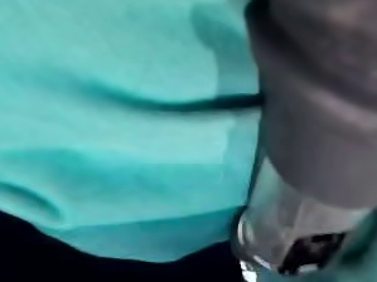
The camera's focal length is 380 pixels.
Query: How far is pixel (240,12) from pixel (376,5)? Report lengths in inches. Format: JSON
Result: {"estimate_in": 1.2}
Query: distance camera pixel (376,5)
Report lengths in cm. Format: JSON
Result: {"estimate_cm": 6.0}
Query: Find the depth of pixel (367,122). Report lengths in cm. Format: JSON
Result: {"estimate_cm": 6.8}
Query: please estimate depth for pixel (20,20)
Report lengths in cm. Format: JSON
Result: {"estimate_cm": 8.9}
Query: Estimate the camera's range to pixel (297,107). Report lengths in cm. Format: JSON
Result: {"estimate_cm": 7.5}
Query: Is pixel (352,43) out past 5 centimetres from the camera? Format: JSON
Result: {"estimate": true}
